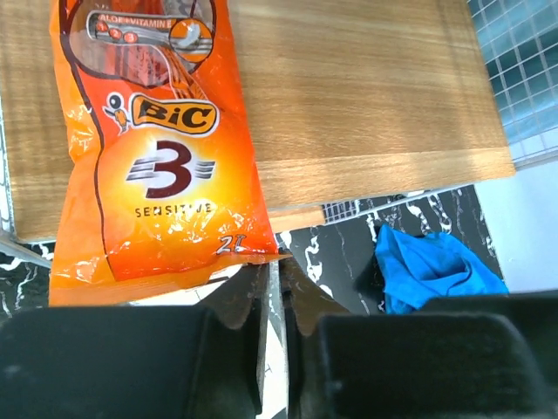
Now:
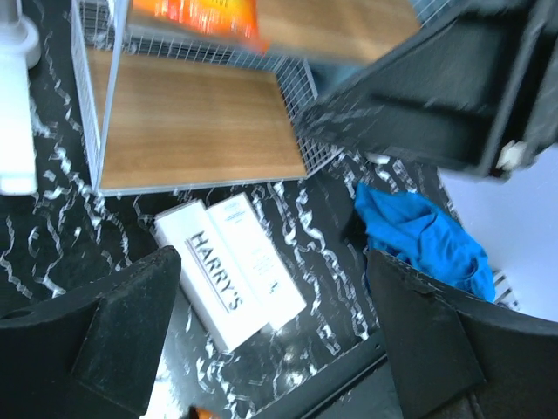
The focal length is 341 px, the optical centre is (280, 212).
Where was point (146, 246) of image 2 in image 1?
hidden
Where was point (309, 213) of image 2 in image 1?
[318, 266]
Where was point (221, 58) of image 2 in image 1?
hidden
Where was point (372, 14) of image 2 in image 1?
[420, 84]
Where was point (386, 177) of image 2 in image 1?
[417, 212]
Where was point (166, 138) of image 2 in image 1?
hidden
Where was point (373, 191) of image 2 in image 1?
[399, 233]
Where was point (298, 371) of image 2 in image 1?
out of view
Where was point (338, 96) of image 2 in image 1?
moved
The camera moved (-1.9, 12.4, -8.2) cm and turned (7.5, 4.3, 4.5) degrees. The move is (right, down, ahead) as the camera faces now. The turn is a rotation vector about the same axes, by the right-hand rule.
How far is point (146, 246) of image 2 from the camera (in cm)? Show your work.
In image 1: hidden, so can't triangulate
Depth by eye ≈ 38.7 cm
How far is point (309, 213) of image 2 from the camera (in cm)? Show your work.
In image 1: (318, 266)
Lens distortion: small
With the camera's turn undone = (318, 266) rotated by (-7.5, -4.3, -4.5) degrees = (299, 310)
Shift in y = 310 − 213 = 97 px
Pixels from centre = 310 − 212 = 98 px
Depth = (focal length × move down − pixels from centre × move ahead) ÷ shift = (341 × 12.4 − 98 × (-8.2)) ÷ 97 = (4228.4 − (-803.6)) ÷ 97 = 5032 ÷ 97 = 51.9 cm
